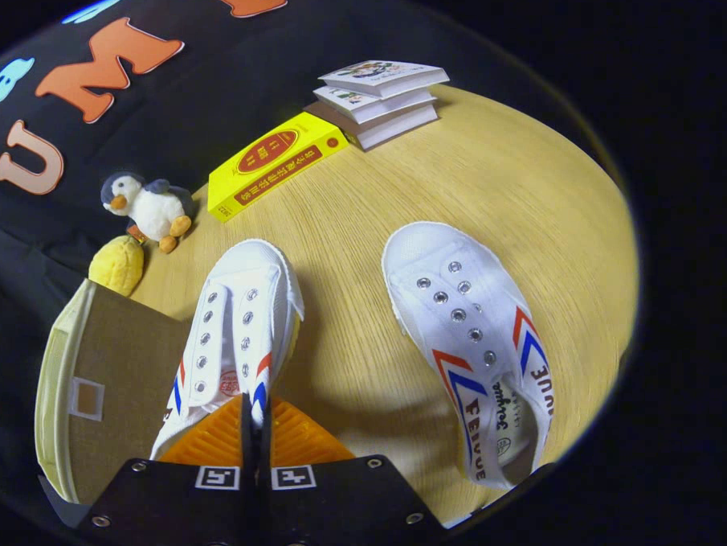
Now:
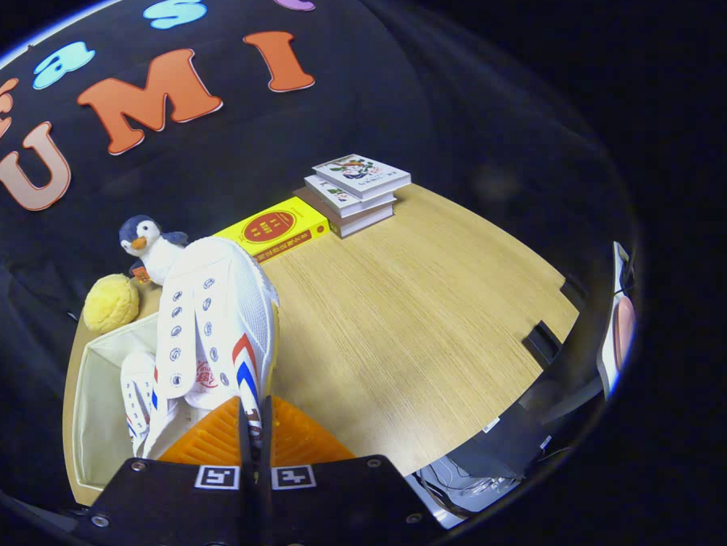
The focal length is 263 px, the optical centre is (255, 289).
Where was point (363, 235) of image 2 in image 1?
[396, 144]
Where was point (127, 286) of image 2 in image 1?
[124, 249]
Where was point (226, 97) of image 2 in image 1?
[185, 37]
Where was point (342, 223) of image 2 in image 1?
[360, 130]
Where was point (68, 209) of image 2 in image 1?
[72, 182]
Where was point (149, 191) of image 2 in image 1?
[139, 144]
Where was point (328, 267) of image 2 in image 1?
[342, 192]
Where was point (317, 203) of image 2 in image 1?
[329, 113]
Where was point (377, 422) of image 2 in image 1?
hidden
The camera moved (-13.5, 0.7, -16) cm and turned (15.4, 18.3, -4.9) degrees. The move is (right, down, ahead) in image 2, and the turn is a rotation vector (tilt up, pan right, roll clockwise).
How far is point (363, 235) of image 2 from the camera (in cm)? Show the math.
Match in image 1: (396, 144)
Lens distortion: too large to triangulate
Estimated depth ≈ 54.3 cm
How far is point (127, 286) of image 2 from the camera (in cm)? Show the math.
Match in image 1: (124, 249)
Lens distortion: too large to triangulate
Estimated depth ≈ 59.1 cm
